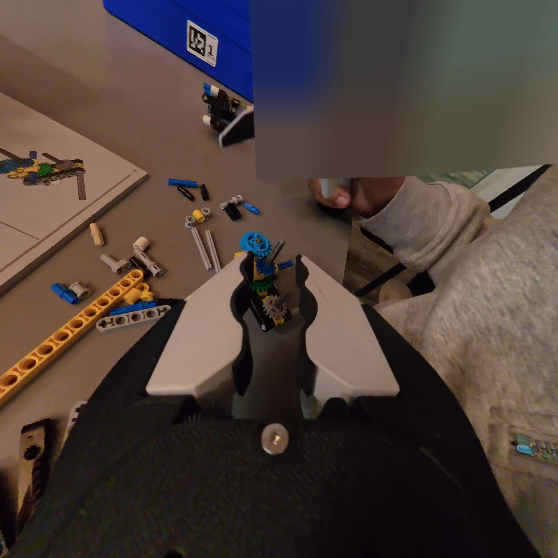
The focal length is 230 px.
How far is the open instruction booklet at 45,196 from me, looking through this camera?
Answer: Roughly 6.1 inches.
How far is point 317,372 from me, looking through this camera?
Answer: Roughly 2.7 inches.
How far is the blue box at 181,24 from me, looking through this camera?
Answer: Roughly 11.4 inches.
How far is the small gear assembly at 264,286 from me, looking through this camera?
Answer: Roughly 6.7 inches.
